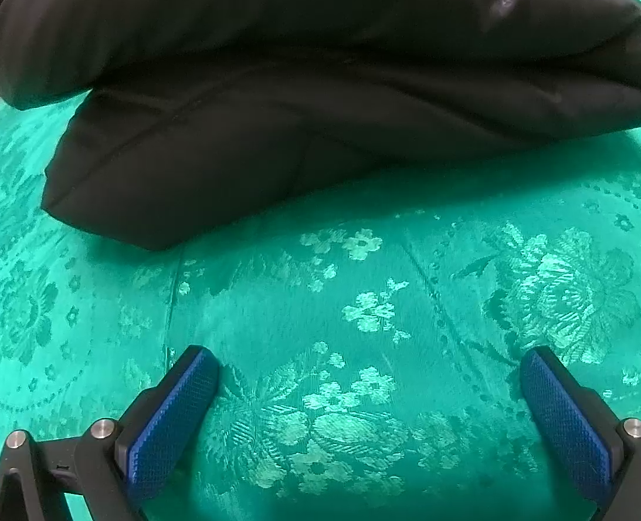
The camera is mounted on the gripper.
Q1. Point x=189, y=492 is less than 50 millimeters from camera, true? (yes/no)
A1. no

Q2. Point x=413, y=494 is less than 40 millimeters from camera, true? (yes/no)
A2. no

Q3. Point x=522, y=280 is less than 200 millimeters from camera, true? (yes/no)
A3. yes

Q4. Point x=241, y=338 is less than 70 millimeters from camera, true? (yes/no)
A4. no

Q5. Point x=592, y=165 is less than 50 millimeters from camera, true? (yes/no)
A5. no

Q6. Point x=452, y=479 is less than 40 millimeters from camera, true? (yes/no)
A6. no

